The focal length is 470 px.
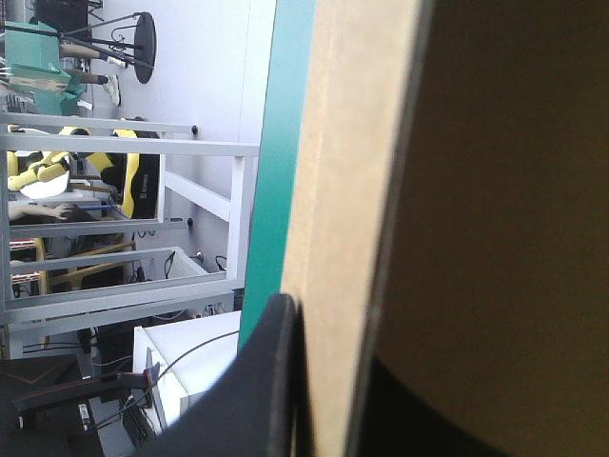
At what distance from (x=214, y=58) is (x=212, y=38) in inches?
4.68

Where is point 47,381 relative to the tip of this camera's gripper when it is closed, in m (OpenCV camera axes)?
(-0.922, 0.609, 1.604)

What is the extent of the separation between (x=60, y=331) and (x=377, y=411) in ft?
7.512

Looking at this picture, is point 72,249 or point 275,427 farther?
point 72,249

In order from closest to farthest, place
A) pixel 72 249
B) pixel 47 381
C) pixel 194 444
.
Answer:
pixel 194 444
pixel 47 381
pixel 72 249

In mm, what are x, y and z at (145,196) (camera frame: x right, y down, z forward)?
(-1279, -66, 3872)

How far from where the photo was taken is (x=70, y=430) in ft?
5.005

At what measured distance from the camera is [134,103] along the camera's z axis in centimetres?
408.6

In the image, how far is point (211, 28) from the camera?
9.373ft

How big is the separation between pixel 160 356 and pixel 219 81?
1.715 meters

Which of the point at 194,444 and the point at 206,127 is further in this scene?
the point at 206,127

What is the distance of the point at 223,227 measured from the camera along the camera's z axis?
2.914 m

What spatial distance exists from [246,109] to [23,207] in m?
2.609

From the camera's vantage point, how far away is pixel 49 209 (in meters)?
4.168

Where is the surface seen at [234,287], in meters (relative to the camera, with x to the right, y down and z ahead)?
(-0.343, 0.426, 2.428)

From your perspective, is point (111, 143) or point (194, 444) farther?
point (111, 143)

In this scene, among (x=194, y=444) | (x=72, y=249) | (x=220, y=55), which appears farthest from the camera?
(x=72, y=249)

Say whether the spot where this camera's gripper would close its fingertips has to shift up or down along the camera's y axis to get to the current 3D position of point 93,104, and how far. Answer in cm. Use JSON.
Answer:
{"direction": "up", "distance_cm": 108.8}

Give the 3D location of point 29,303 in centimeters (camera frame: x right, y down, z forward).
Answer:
(-109.7, 39.8, 191.9)

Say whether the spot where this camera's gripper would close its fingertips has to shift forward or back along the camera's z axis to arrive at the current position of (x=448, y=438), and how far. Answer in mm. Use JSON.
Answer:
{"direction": "back", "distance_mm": 59}

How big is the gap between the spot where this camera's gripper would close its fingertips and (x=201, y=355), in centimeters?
173.3

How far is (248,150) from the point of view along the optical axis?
7.781 ft

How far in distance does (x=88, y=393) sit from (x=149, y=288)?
67.8 cm

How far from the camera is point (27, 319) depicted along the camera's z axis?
1.885 m

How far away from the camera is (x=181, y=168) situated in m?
3.335

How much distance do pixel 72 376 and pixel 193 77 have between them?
1996 mm

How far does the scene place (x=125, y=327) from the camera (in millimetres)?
2393
